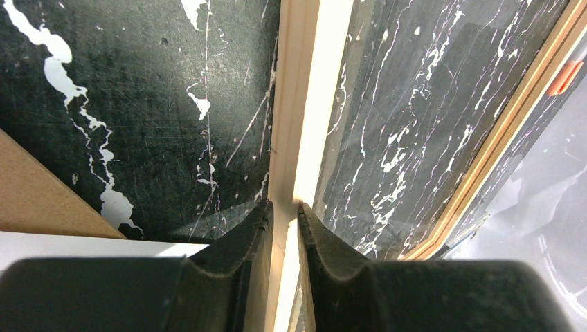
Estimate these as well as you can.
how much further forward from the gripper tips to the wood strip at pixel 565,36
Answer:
20.8 cm
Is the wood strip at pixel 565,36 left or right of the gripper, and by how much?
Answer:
right: 27.9 cm
